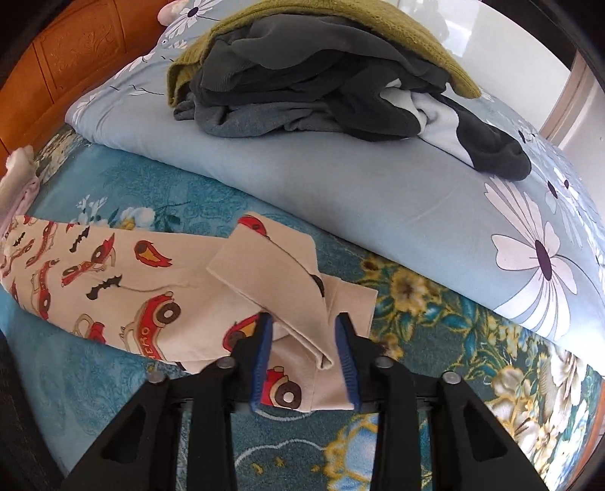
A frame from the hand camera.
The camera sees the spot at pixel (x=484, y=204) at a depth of 192 mm.
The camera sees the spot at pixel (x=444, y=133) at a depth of 222 mm.
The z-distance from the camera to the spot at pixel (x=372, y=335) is 182 mm.
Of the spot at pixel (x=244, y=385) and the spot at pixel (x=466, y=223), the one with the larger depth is the spot at pixel (x=466, y=223).
